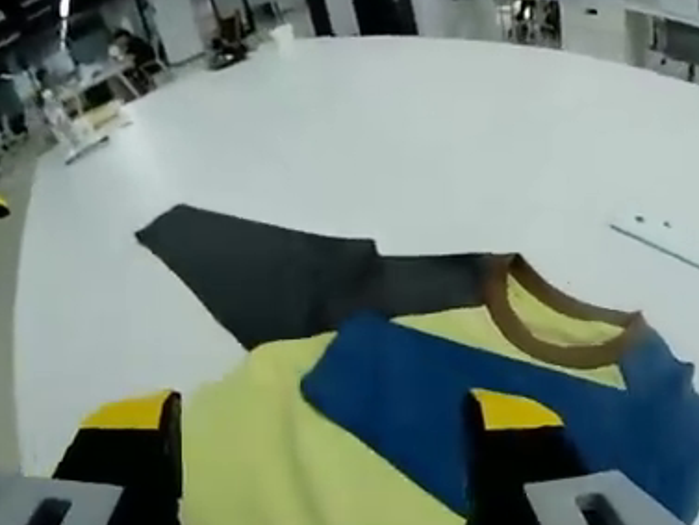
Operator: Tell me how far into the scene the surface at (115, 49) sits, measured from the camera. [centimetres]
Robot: 406.4 cm
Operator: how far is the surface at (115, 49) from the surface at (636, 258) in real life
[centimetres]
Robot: 584.1 cm
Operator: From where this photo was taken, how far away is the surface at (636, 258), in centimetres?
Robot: 28.7 cm
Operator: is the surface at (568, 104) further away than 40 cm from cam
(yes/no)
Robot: yes
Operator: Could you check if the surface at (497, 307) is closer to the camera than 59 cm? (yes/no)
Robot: yes
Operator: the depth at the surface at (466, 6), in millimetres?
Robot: 2401 mm
